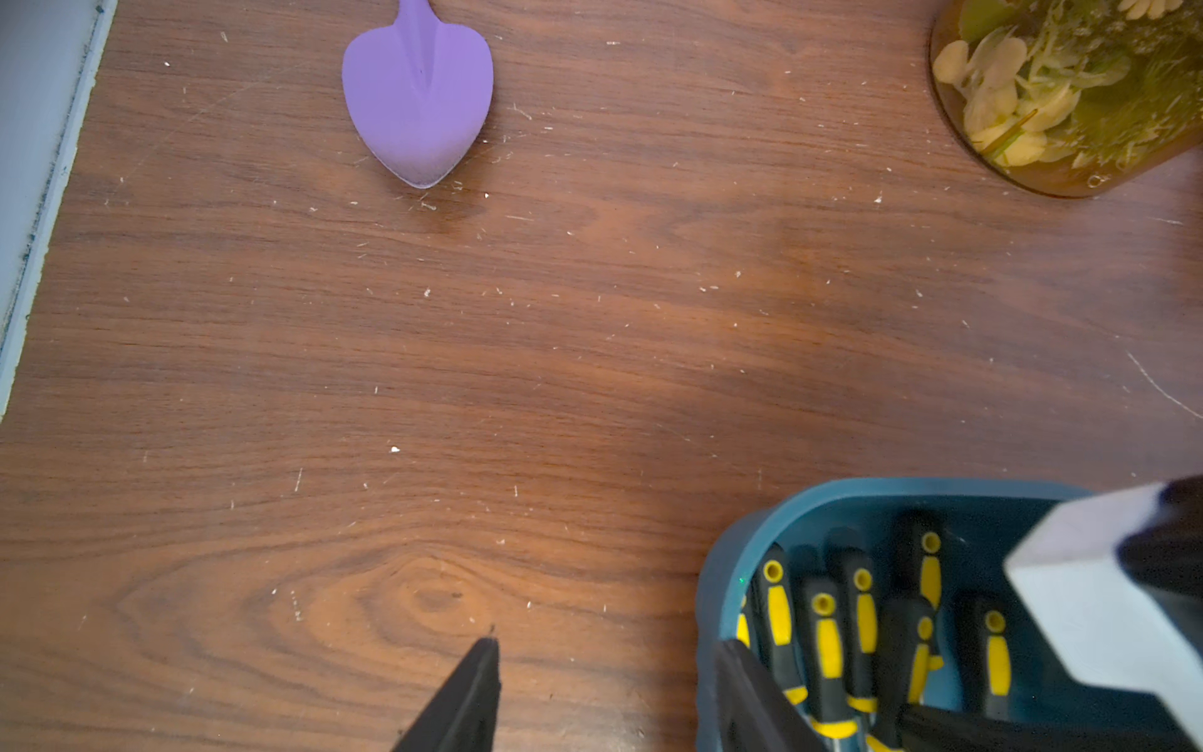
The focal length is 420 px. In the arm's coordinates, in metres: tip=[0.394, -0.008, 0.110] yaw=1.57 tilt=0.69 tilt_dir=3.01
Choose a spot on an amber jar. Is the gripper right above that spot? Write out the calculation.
Amber jar: pixel (1067, 84)
Going straight down, the gripper lands at: (579, 579)
Gap right in the picture ≈ 0.227 m
Gap up in the picture ≈ 0.212 m
Picture right, in the arm's axes = (cos(yaw), sin(yaw)) = (cos(1.57), sin(1.57)) = (0.001, 1.000)
Picture up, in the arm's axes = (-sin(yaw), cos(yaw)) = (-1.000, 0.001)
Move = gap right × picture right + gap up × picture up = 0.227 × (0.001, 1.000) + 0.212 × (-1.000, 0.001) = (-0.212, 0.227) m
Target = tip + move = (0.394, -0.008) + (-0.212, 0.227) = (0.182, 0.219) m
Length of the move = √((-0.212)² + 0.227²) = 0.311 m
Lined up (within 0.02 m)? 0.311 ≥ 0.02, so no
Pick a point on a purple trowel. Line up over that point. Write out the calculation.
Purple trowel: pixel (415, 66)
Going straight down, the gripper lands at: (579, 579)
Gap right in the picture ≈ -0.085 m
Gap up in the picture ≈ 0.232 m
Picture right, in the arm's axes = (cos(yaw), sin(yaw)) = (cos(1.57), sin(1.57)) = (0.001, 1.000)
Picture up, in the arm's axes = (-sin(yaw), cos(yaw)) = (-1.000, 0.001)
Move = gap right × picture right + gap up × picture up = -0.085 × (0.001, 1.000) + 0.232 × (-1.000, 0.001) = (-0.232, -0.085) m
Target = tip + move = (0.394, -0.008) + (-0.232, -0.085) = (0.162, -0.093) m
Length of the move = √((-0.232)² + (-0.085)²) = 0.247 m
Lined up already (within 0.02 m)? 0.247 ≥ 0.02, so no
